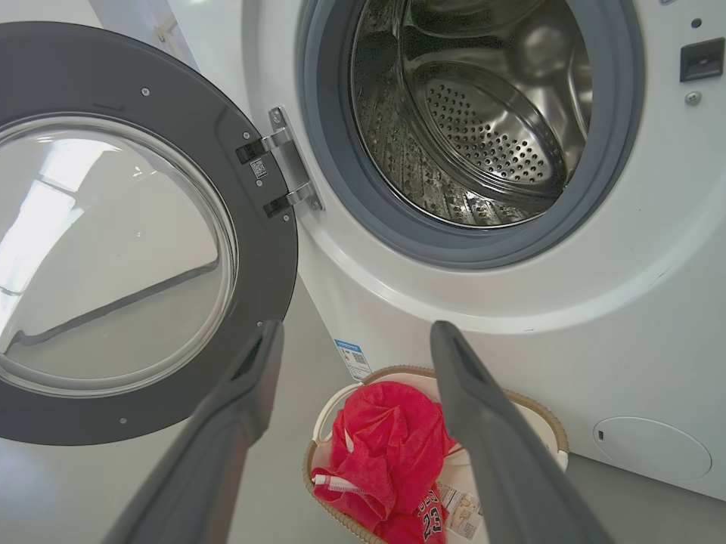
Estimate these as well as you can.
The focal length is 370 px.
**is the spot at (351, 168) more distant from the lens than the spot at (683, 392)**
Yes

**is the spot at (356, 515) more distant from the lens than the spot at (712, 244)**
Yes

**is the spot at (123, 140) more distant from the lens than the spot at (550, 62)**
No

